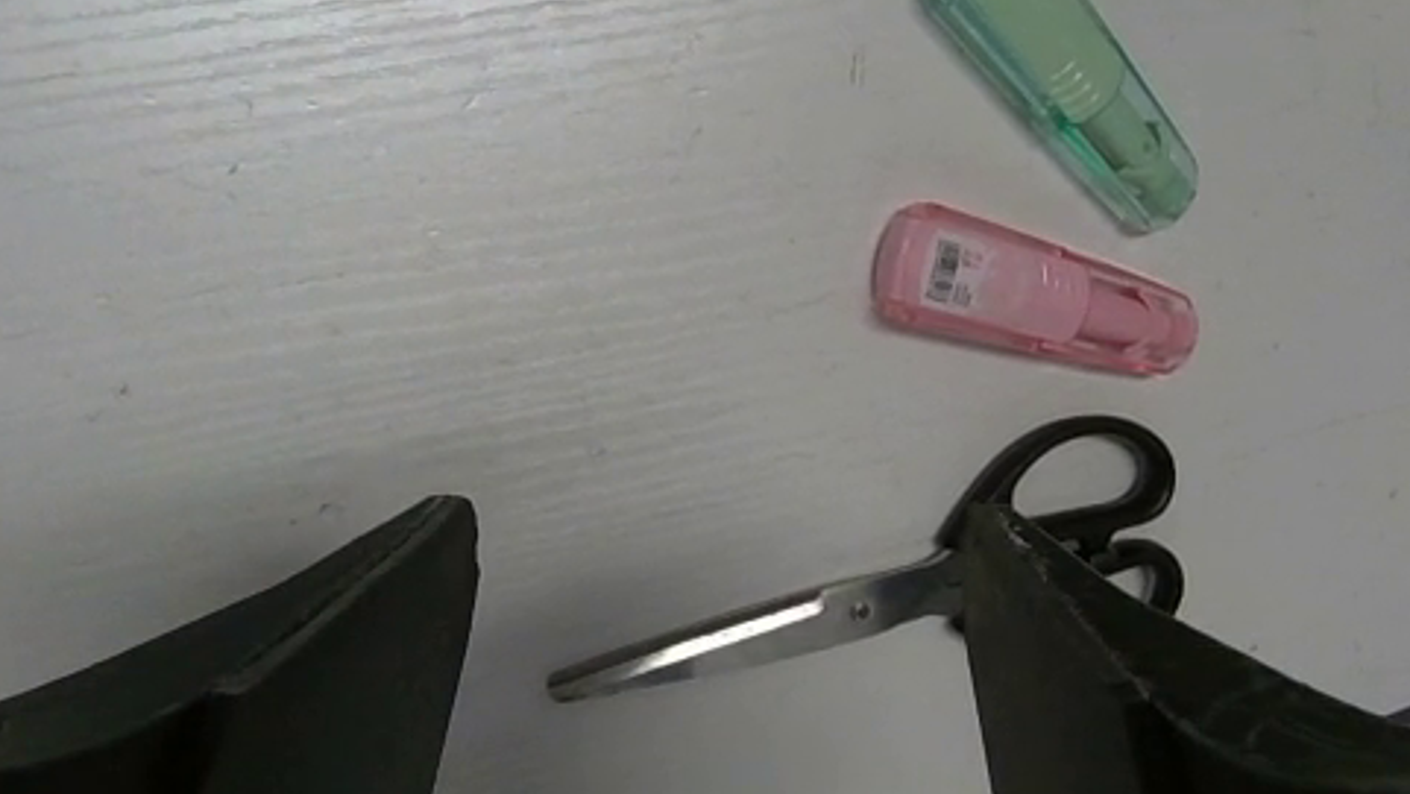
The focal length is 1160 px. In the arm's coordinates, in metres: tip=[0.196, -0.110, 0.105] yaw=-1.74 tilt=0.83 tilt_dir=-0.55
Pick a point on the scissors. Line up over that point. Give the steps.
Scissors: pixel (866, 599)
Spot straight below the gripper: (561, 422)
Offset right in the image ≈ 0.069 m
Offset up in the image ≈ -0.044 m
Image right, in the arm's axes = (cos(yaw), sin(yaw)) = (cos(-1.74), sin(-1.74)) = (-0.168, -0.986)
Image up, in the arm's axes = (-sin(yaw), cos(yaw)) = (0.986, -0.168)
Move = offset right × image right + offset up × image up = 0.069 × (-0.168, -0.986) + (-0.044) × (0.986, -0.168) = (-0.055, -0.061) m
Target = tip + move = (0.196, -0.110) + (-0.055, -0.061) = (0.141, -0.171) m
Distance to move = √((-0.055)² + (-0.061)²) = 0.082 m
Lined up before the move (within 0.02 m)? 0.082 ≥ 0.02, so no
